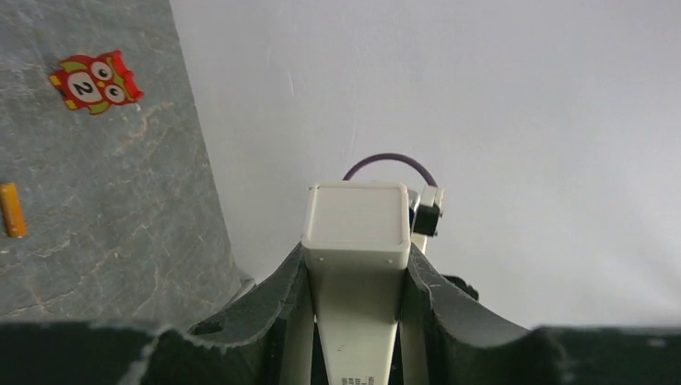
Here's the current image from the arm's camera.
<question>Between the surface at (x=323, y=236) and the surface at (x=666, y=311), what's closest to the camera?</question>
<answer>the surface at (x=323, y=236)</answer>
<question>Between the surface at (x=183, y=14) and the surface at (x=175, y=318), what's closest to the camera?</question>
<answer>the surface at (x=175, y=318)</answer>
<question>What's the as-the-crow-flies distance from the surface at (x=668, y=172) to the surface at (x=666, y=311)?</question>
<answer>28.6 cm</answer>
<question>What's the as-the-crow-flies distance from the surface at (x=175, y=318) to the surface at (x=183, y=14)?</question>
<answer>53.9 cm</answer>
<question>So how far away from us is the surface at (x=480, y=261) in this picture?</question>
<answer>77.8 cm</answer>
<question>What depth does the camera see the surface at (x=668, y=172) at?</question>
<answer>72.1 cm</answer>
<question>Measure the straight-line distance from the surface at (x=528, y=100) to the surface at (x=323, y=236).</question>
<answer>73.2 cm</answer>
